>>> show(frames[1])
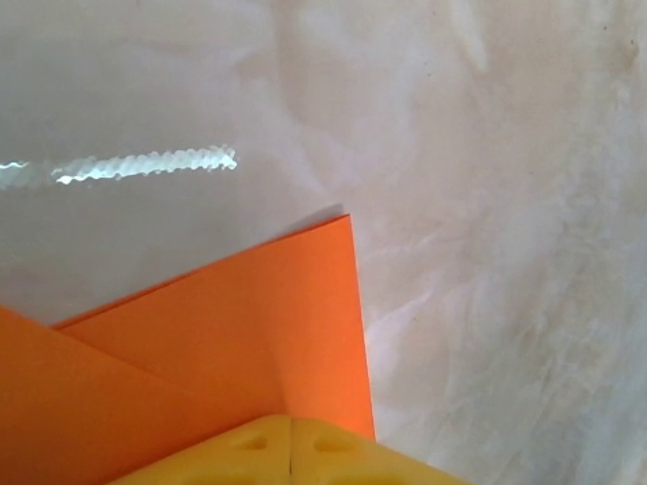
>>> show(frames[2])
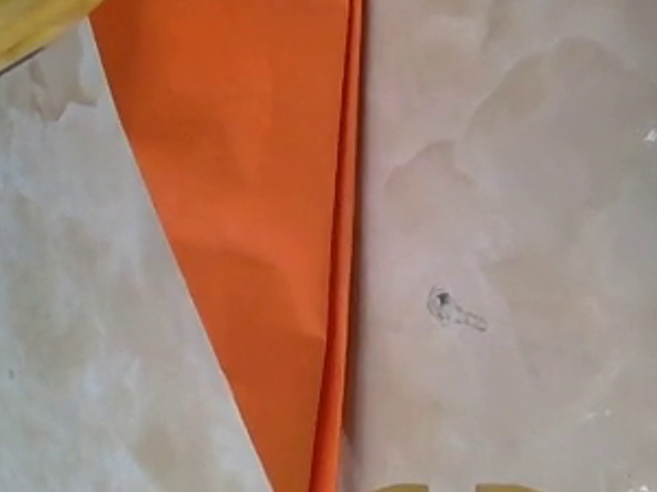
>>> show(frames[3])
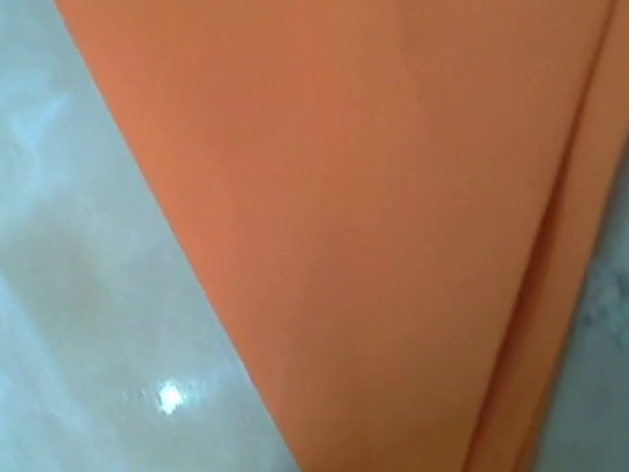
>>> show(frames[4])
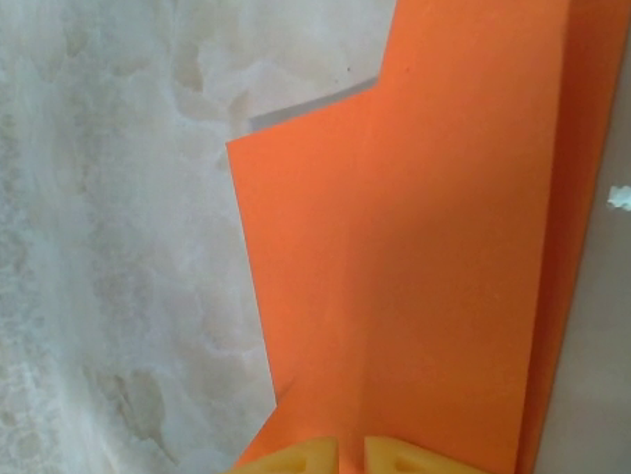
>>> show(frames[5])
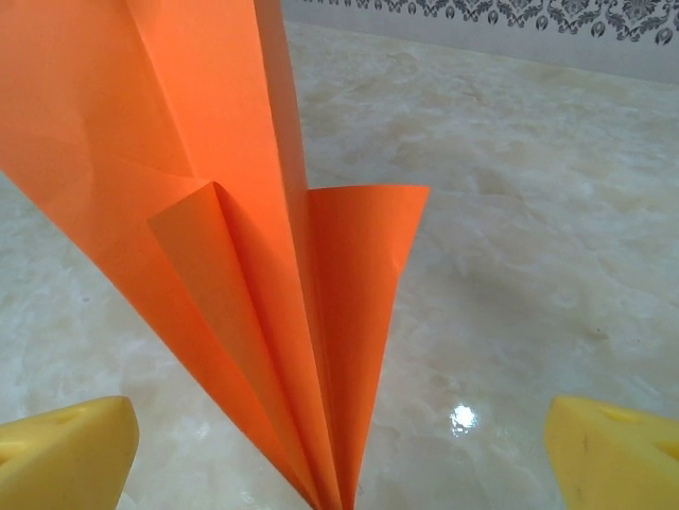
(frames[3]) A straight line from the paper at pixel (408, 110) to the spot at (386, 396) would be 3.0 cm long.
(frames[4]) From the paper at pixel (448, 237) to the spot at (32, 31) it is 19.5 cm.
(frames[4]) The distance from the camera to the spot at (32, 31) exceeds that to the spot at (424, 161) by 13.2 cm.
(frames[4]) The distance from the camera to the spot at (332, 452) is 8.2 cm.
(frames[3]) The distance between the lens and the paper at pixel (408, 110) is 7.1 cm.
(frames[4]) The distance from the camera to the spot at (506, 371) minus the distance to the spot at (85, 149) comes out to -11.2 cm.
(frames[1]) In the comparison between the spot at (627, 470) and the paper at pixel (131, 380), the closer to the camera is the paper at pixel (131, 380).
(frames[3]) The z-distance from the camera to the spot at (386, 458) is 7.8 cm.
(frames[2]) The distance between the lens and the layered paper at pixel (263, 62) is 18.5 cm.
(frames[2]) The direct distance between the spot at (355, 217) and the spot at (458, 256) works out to 2.7 cm.
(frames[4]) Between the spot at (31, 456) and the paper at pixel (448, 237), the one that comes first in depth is the paper at pixel (448, 237).
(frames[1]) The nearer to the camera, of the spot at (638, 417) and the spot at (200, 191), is the spot at (200, 191).
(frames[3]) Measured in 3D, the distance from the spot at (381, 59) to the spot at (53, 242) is 5.8 cm.
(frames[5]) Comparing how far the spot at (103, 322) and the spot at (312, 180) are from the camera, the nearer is the spot at (103, 322).
